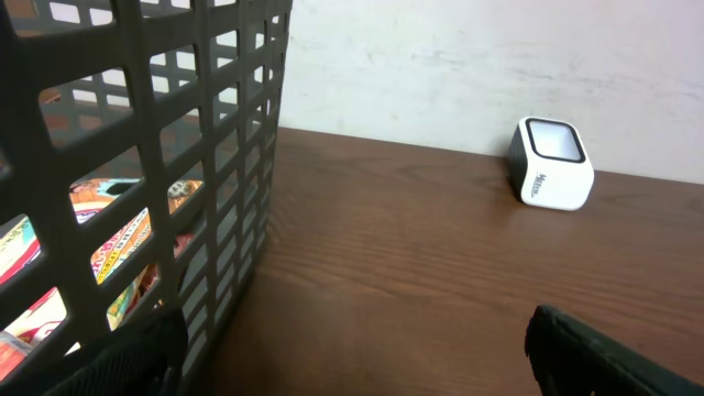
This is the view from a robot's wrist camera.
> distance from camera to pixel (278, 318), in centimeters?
28.9 centimeters
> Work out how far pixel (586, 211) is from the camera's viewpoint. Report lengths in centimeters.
49.2 centimeters
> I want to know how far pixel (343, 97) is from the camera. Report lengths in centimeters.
59.1 centimeters
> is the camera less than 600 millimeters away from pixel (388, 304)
yes
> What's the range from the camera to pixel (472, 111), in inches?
23.0 inches
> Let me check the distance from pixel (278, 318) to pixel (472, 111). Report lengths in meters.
0.457 meters
